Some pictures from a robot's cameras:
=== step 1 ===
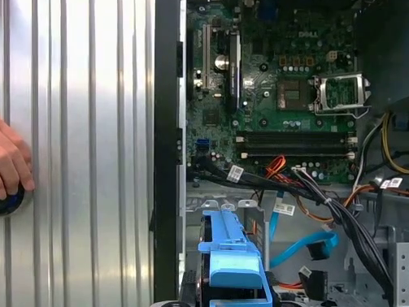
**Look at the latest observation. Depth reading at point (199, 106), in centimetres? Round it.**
Approx. 43 cm.

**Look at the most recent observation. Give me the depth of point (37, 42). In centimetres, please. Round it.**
Approx. 45 cm.

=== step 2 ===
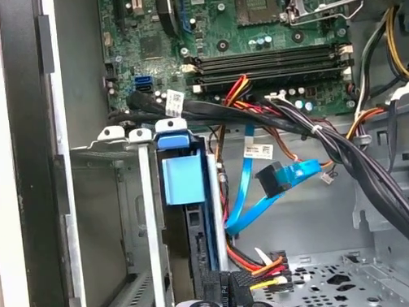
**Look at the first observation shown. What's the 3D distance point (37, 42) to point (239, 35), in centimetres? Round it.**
Approx. 29 cm.

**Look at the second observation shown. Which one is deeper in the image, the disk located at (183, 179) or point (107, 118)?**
Point (107, 118).

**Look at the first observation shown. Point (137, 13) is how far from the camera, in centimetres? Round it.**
Approx. 46 cm.

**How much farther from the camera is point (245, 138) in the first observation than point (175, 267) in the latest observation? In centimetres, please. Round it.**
24 cm.

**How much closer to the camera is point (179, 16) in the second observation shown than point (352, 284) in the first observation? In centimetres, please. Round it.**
13 cm.

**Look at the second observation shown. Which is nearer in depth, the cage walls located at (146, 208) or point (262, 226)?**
The cage walls located at (146, 208).

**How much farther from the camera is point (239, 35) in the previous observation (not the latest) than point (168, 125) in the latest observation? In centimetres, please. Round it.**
19 cm.

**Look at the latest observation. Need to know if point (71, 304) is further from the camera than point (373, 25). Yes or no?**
No.

